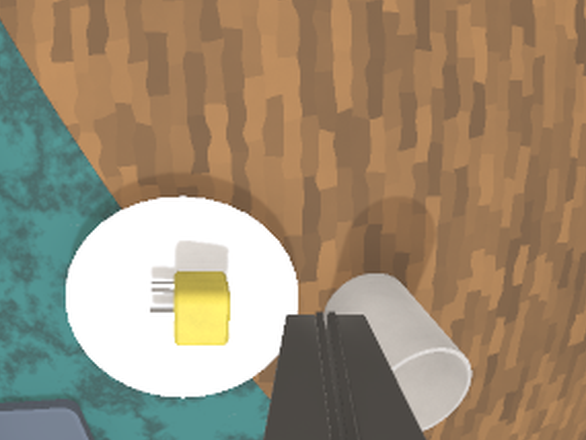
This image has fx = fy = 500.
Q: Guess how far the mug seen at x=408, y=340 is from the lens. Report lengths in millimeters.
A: Around 305 mm
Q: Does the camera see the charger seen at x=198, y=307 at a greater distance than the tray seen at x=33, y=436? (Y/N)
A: N
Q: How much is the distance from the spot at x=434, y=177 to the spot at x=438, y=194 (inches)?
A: Around 0.6 in
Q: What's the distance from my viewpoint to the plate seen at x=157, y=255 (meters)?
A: Around 0.341 m
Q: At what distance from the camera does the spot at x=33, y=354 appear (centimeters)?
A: Around 35.3 cm
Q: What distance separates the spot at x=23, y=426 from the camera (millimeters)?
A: Around 373 mm
